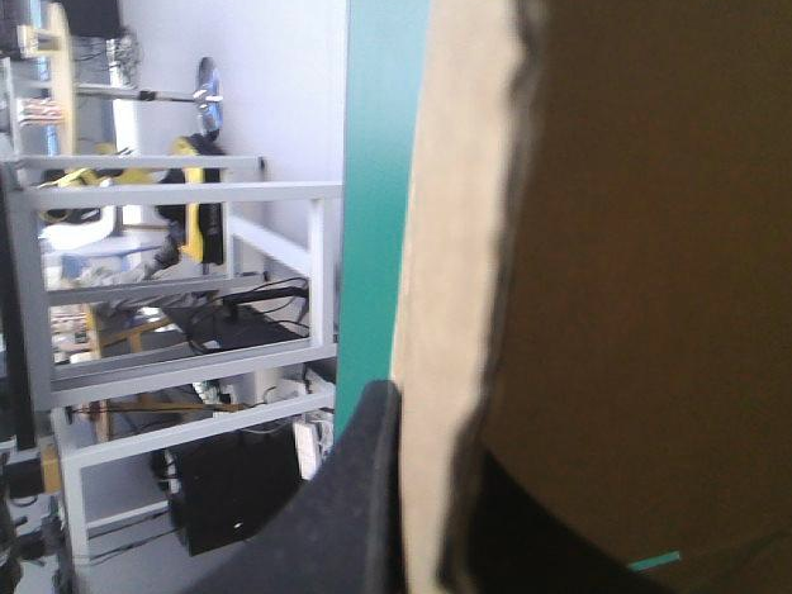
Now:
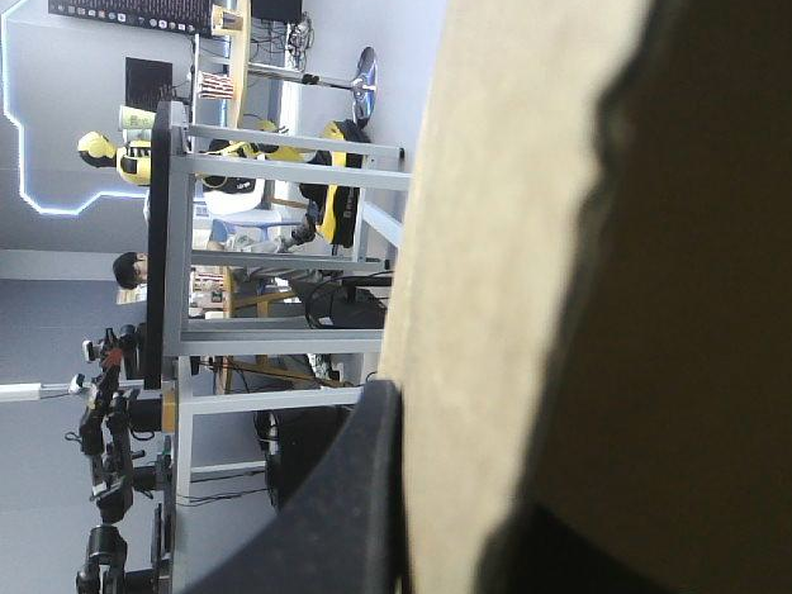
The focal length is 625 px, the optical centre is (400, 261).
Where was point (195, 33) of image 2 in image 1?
[4, 57]
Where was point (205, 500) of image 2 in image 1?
[107, 555]
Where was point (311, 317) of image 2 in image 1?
[194, 343]
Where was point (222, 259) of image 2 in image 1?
[80, 296]
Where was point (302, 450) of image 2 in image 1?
[206, 480]
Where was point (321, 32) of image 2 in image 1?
[149, 45]
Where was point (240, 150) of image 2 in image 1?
[79, 178]
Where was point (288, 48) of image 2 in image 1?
[114, 65]
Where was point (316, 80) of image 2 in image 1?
[154, 95]
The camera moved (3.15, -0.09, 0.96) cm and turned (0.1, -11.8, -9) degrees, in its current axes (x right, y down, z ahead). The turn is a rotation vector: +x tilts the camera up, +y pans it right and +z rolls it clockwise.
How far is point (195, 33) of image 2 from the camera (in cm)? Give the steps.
In image 1: (4, 57)
Lens distortion: small
Without the rotation = (4, 57) rotated by (-0.1, 11.8, 9) degrees = (197, 33)
Parallax in x = 197 − 195 = 2 px, too small to triangulate
Depth by eye ≈ 527.7 cm
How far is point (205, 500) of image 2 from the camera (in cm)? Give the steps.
In image 1: (107, 555)
Lens distortion: small
Without the rotation = (107, 555) rotated by (-0.1, 11.8, 9) degrees = (213, 498)
Parallax in x = 213 − 205 = 8 px, too small to triangulate
Depth by eye ≈ 221.8 cm
